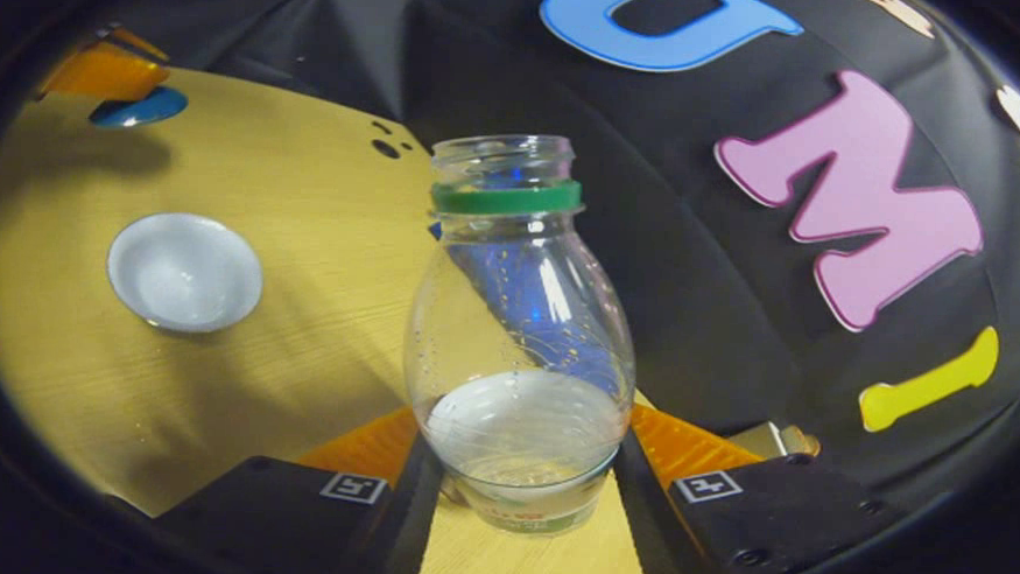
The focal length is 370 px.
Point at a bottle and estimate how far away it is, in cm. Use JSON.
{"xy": [516, 336], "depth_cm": 8.8}
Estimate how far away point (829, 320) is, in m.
0.395
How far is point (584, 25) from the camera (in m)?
0.408
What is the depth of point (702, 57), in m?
0.376
